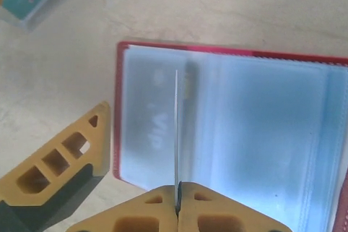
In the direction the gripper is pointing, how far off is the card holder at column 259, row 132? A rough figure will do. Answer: Something like 5 centimeters.
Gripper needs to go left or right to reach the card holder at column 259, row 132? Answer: Right for the card holder at column 259, row 132.
